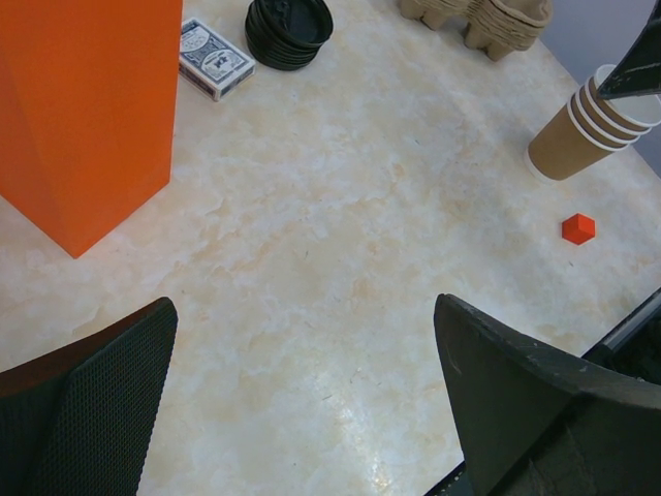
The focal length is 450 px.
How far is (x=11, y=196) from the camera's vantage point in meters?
0.334

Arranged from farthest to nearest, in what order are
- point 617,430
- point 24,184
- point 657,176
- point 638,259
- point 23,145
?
point 657,176 → point 638,259 → point 24,184 → point 23,145 → point 617,430

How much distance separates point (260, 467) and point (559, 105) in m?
0.661

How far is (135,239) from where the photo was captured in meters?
0.379

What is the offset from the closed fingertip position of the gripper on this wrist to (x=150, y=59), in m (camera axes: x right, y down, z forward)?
(-0.100, -0.133, 0.113)

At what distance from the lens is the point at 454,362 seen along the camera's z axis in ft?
0.430

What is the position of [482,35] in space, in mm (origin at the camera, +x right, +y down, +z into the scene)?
(217, -304, 648)

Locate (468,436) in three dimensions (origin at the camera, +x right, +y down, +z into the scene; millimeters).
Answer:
(37, 50, 121)

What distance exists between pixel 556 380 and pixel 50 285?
368 millimetres

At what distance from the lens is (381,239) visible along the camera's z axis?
1.544ft

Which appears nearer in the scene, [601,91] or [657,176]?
[601,91]

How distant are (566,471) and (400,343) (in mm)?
355

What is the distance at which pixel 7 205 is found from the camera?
353mm

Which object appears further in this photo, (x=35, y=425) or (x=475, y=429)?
(x=475, y=429)

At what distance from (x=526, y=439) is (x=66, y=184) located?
0.287 metres

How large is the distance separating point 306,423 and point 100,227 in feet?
0.762

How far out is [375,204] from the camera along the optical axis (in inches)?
19.21

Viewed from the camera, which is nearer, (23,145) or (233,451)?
(23,145)

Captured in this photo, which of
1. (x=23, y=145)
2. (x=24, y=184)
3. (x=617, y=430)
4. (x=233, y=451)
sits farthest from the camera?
(x=233, y=451)

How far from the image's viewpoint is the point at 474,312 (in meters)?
0.126

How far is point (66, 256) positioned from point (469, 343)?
34.4cm

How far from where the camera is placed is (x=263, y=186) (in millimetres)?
448

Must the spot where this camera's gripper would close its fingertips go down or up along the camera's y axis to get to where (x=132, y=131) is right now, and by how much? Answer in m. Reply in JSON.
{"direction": "up", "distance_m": 0.099}

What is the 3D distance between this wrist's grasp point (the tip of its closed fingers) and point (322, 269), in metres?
0.282

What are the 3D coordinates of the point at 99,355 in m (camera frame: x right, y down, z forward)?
(-0.049, 0.023, 0.091)

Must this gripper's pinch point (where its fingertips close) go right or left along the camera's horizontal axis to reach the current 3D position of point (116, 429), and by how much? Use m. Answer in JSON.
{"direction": "left", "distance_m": 0.040}

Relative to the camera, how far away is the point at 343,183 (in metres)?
0.486
